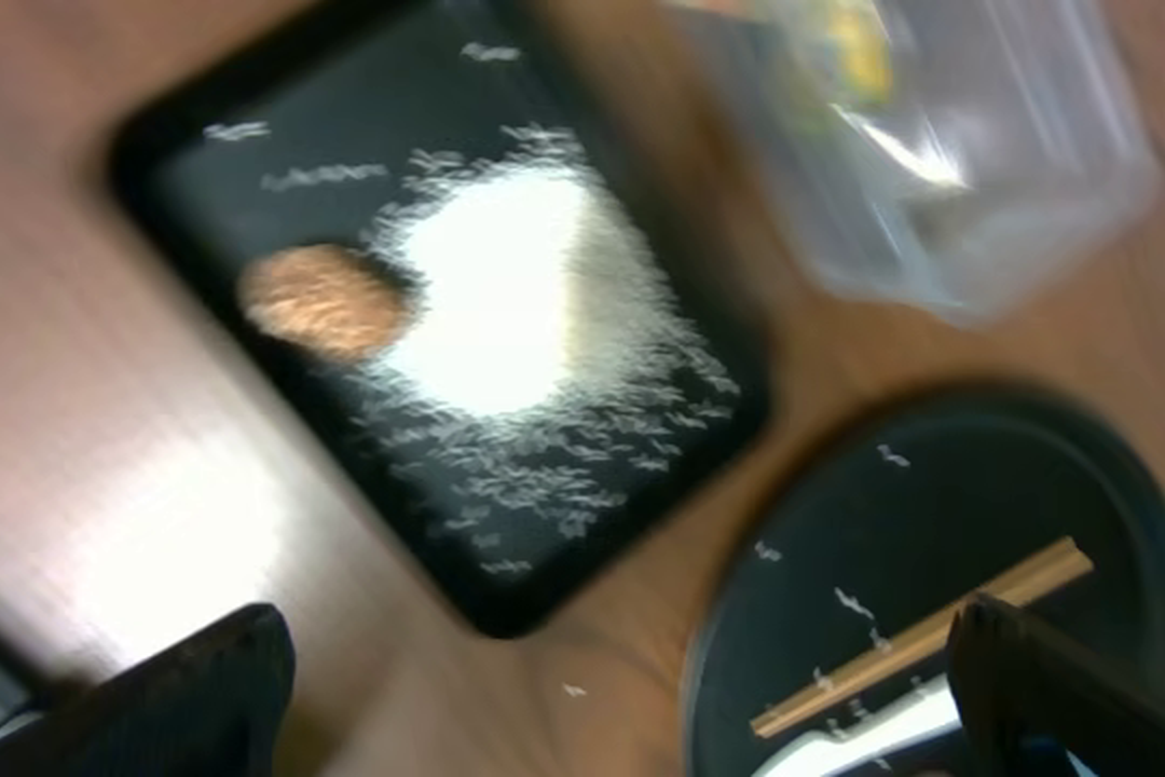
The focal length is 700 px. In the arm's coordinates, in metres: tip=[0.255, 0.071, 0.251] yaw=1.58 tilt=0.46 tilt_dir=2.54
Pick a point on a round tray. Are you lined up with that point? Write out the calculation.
Round tray: pixel (989, 473)
Spot straight below the gripper: (473, 414)
Error right in the image ≈ 0.311 m
Error up in the image ≈ -0.044 m
Image right, in the arm's axes = (cos(yaw), sin(yaw)) = (cos(1.58), sin(1.58)) = (-0.009, 1.000)
Image up, in the arm's axes = (-sin(yaw), cos(yaw)) = (-1.000, -0.009)
Move = error right · image right + error up · image up = 0.311 · (-0.009, 1.000) + (-0.044) · (-1.000, -0.009) = (0.041, 0.311) m
Target = tip + move = (0.255, 0.071) + (0.041, 0.311) = (0.296, 0.382) m
Distance to move = √(0.041² + 0.311²) = 0.314 m
Lined up (within 0.02 m)? 0.314 ≥ 0.02, so no
